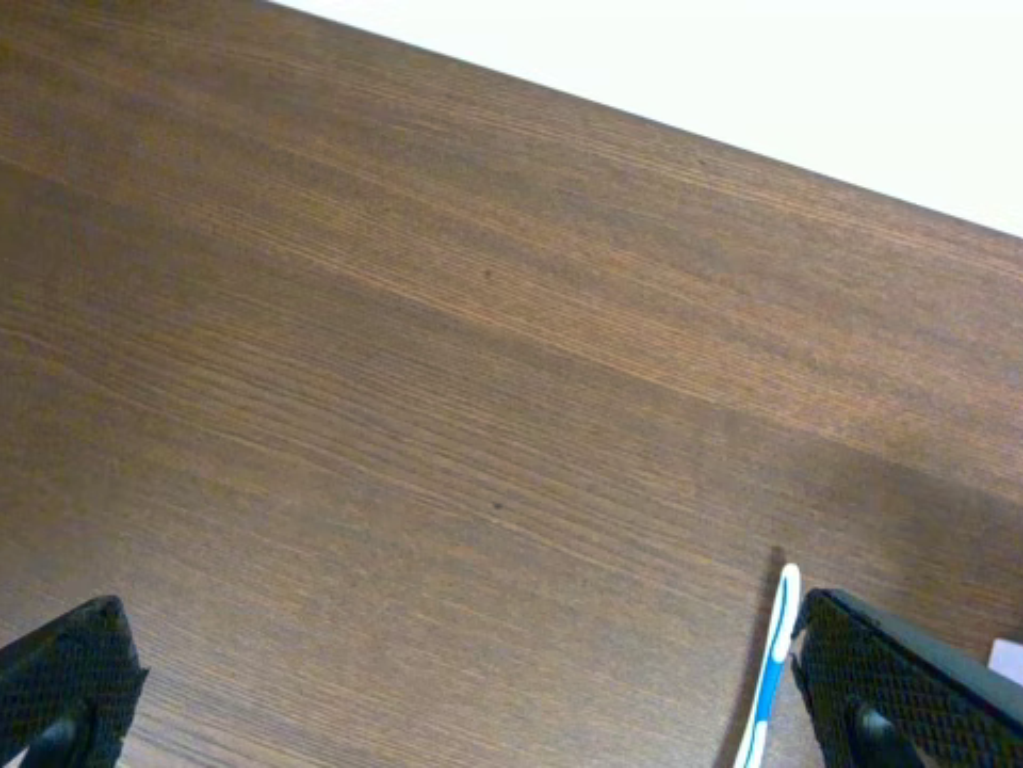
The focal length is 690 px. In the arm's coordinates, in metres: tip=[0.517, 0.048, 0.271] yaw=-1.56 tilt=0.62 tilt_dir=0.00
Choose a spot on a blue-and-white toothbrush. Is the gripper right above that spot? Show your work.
Blue-and-white toothbrush: at (787, 594)
Going straight down, the gripper lands at: (469, 534)
Error right in the image ~ 0.169 m
Error up in the image ~ -0.031 m
Image right, in the arm's axes = (cos(yaw), sin(yaw)) = (cos(-1.56), sin(-1.56)) = (0.011, -1.000)
Image up, in the arm's axes = (-sin(yaw), cos(yaw)) = (1.000, 0.011)
Move = error right * image right + error up * image up = 0.169 * (0.011, -1.000) + (-0.031) * (1.000, 0.011) = (-0.029, -0.169) m
Target = tip + move = (0.517, 0.048) + (-0.029, -0.169) = (0.488, -0.121) m
Length of the move = sqrt((-0.029)**2 + (-0.169)**2) = 0.171 m
Lined up (within 0.02 m)? 0.171 >= 0.02, so no
